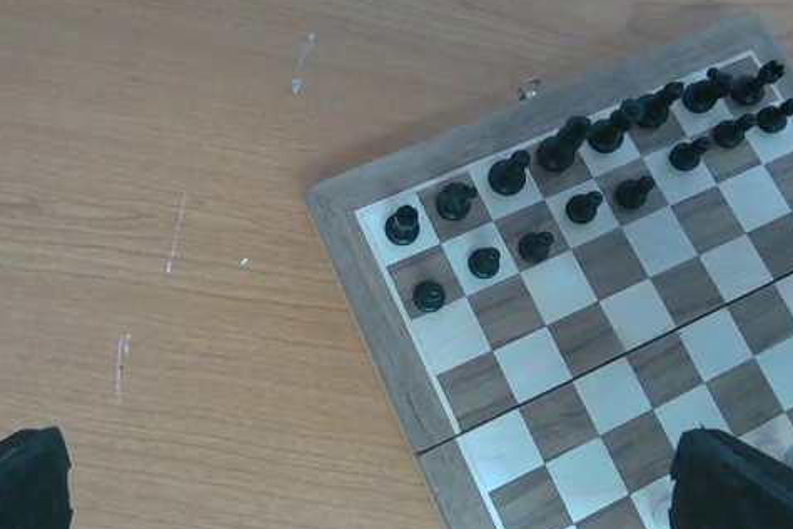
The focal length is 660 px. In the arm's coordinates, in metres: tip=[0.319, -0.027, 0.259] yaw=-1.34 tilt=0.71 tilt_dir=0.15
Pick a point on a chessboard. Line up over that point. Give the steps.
Chessboard: pixel (633, 269)
Where the gripper would land: (338, 436)
Error right in the picture ~ 0.151 m
Error up in the picture ~ 0.083 m
Picture right, in the arm's axes = (cos(yaw), sin(yaw)) = (cos(-1.34), sin(-1.34)) = (0.229, -0.973)
Picture up, in the arm's axes = (-sin(yaw), cos(yaw)) = (0.973, 0.229)
Move = error right * picture right + error up * picture up = 0.151 * (0.229, -0.973) + 0.083 * (0.973, 0.229) = (0.115, -0.128) m
Goal = tip + move = (0.319, -0.027) + (0.115, -0.128) = (0.434, -0.155) m
Distance to move = sqrt(0.115**2 + (-0.128)**2) = 0.172 m
Lined up already (within 0.02 m)? 0.172 >= 0.02, so no
